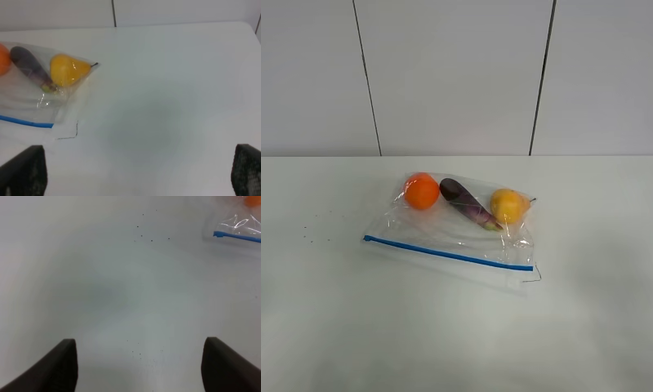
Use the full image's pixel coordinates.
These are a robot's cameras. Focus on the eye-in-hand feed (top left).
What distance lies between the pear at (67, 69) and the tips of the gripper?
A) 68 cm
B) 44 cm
B
